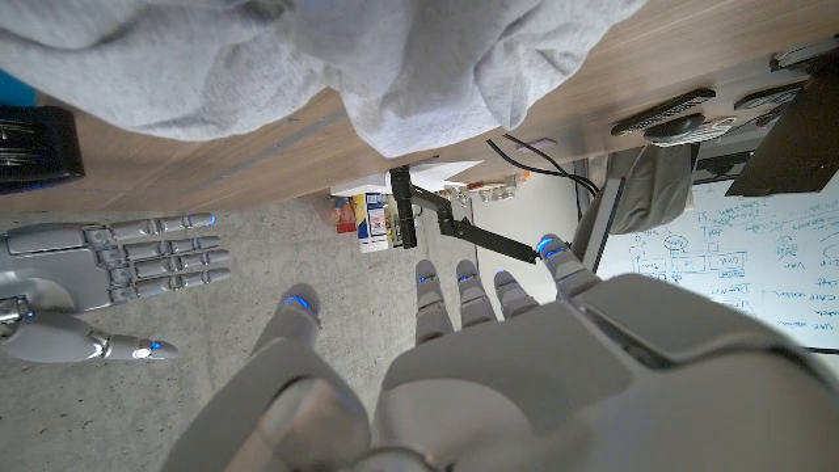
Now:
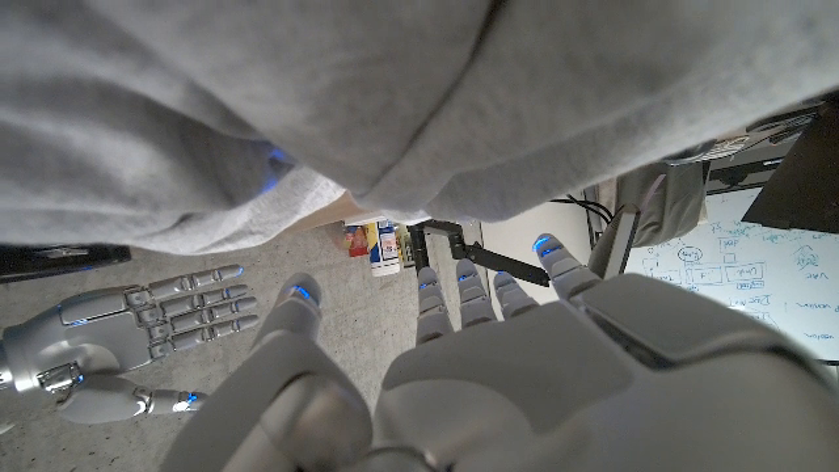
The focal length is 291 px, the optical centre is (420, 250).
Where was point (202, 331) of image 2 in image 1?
[169, 279]
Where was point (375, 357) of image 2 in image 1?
[362, 336]
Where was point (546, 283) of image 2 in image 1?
[532, 260]
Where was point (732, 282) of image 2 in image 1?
[714, 271]
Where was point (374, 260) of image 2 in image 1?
[362, 236]
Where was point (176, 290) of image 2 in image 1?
[141, 232]
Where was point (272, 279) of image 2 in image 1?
[256, 251]
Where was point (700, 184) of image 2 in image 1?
[688, 169]
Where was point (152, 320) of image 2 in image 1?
[113, 261]
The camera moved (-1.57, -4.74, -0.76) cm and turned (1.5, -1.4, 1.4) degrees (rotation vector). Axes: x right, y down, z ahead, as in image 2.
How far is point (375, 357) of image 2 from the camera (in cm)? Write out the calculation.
Match in image 1: (362, 336)
Lens distortion: small, but non-square pixels can throw off triangulation
Estimated depth ≈ 127.7 cm
